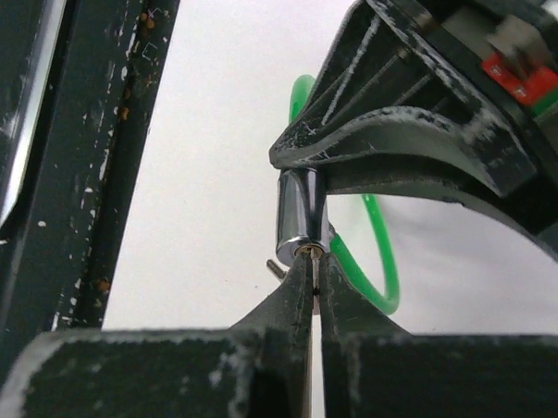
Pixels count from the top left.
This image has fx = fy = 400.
Estimate how far from the lens the point at (88, 262) is. [cm] Tell me briefly. Answer: Estimated at 31.5 centimeters.
How much distance separates the camera from the point at (504, 65) (cm)? Tell me briefly. Answer: Estimated at 8.0 centimeters.
is the point at (257, 315) more distant from the lens than the point at (345, 55) Answer: no
From where this photo was taken, how far away is the point at (454, 147) (cm)? Tell me briefly. Answer: Close to 8.7 centimeters.
